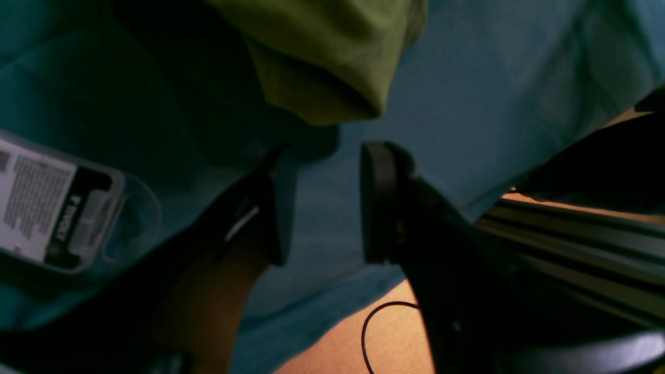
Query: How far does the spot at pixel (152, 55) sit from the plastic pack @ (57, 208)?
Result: 8 cm.
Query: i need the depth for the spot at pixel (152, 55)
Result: 14 cm.
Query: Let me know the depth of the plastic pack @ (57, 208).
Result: 12 cm.
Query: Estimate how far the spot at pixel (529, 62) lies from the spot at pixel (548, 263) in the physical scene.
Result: 15 cm.
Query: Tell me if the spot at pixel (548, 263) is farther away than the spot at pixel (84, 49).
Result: Yep.
